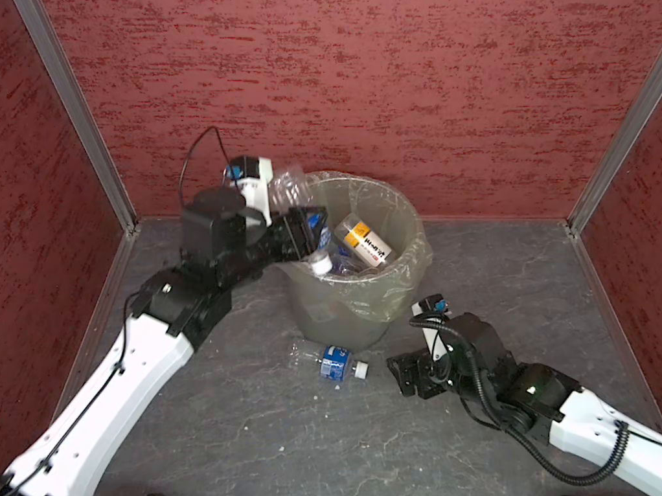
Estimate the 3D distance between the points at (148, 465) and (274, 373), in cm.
28.3
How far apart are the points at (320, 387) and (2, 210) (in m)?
0.655
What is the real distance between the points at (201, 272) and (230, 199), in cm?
8.9
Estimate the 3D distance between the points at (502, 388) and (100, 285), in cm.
97.6
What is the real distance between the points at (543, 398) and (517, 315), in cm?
54.5
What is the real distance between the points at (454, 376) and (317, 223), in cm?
28.9
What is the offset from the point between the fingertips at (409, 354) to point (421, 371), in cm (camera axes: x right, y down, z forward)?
0.0, 0.4, -11.0
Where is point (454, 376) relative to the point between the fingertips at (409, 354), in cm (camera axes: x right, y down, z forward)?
4.1, 0.4, -13.9
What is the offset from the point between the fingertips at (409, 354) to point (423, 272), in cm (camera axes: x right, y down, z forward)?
3.3, -13.8, 4.5
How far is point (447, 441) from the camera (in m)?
0.878
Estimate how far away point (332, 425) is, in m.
0.897
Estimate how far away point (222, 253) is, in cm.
52.1
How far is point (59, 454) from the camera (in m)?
0.410
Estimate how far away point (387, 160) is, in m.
1.118
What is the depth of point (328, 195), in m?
0.923
